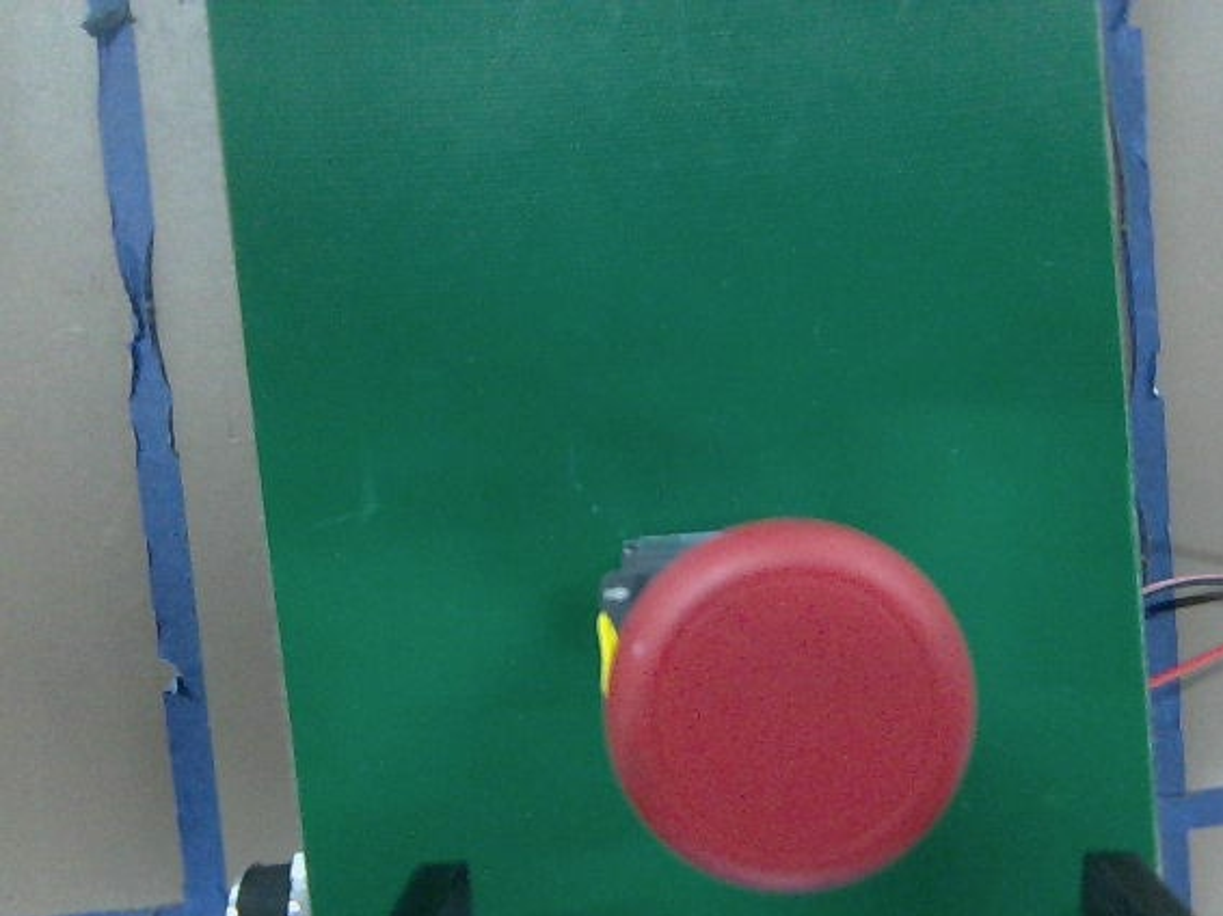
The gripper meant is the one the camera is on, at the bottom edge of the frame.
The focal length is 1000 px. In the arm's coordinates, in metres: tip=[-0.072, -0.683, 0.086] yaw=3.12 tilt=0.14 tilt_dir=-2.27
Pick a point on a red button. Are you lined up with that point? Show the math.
Red button: at (789, 707)
Where the gripper would land: (757, 850)
Error right in the image ≈ -0.002 m
Error up in the image ≈ 0.033 m
Image right, in the arm's axes = (cos(yaw), sin(yaw)) = (cos(3.12), sin(3.12)) = (-1.000, 0.022)
Image up, in the arm's axes = (-sin(yaw), cos(yaw)) = (-0.022, -1.000)
Move = error right * image right + error up * image up = -0.002 * (-1.000, 0.022) + 0.033 * (-0.022, -1.000) = (0.001, -0.033) m
Target = tip + move = (-0.072, -0.683) + (0.001, -0.033) = (-0.071, -0.716) m
Distance to move = sqrt(0.001^2 + (-0.033)^2) = 0.033 m
Lined up (within 0.02 m)? 0.033 >= 0.02, so no
